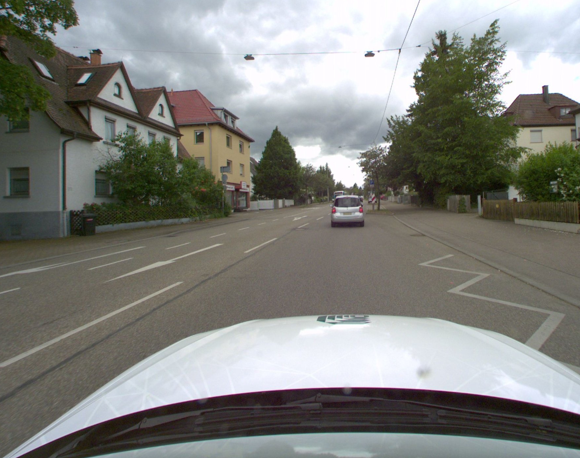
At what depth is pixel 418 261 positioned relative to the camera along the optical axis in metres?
7.15

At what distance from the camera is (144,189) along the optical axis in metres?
19.3

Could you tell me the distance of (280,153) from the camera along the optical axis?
47.7 meters

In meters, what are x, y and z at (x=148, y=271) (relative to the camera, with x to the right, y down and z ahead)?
(-3.13, 0.90, 8.00)

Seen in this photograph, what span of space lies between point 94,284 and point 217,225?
48.0 ft

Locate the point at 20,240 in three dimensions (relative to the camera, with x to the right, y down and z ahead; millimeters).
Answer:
(-12774, 385, 17824)

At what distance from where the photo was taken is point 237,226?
20.2 metres

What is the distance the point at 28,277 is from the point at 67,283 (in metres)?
1.93

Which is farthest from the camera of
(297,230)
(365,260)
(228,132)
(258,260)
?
(228,132)

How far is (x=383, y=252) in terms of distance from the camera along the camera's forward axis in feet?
27.7

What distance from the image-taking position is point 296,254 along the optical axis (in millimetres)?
8833

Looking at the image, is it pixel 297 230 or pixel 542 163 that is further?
pixel 297 230

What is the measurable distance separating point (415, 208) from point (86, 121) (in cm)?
2472

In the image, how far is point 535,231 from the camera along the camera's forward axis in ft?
33.2

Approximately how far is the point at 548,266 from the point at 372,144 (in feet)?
72.5

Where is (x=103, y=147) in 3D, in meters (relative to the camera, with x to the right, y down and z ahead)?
(-10.33, -4.67, 19.53)

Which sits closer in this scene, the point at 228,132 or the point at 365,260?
the point at 365,260

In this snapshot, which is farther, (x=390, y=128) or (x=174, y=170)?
(x=390, y=128)

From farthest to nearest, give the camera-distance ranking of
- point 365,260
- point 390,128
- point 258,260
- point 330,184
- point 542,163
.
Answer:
point 330,184
point 390,128
point 542,163
point 258,260
point 365,260

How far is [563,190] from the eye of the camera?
31.2 feet

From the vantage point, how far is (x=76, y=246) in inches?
550

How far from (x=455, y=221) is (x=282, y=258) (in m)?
11.1

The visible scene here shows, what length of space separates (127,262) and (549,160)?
46.3 feet
